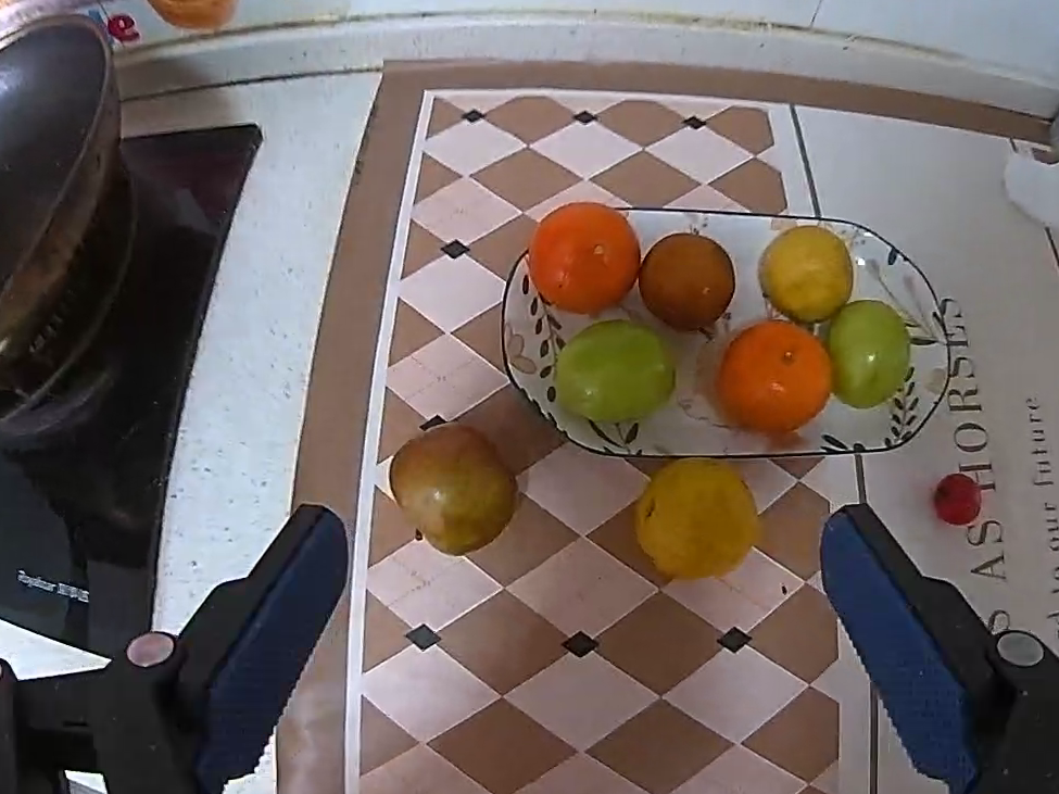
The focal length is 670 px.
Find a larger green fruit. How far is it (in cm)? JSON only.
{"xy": [615, 368], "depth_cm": 33.1}
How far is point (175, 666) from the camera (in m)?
0.066
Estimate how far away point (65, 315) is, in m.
0.308
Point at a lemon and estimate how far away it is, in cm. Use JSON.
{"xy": [693, 511], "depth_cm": 30.3}
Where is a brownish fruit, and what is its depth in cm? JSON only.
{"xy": [686, 271], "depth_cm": 36.0}
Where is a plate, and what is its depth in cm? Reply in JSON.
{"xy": [536, 329], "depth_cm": 38.8}
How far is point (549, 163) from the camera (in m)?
0.463
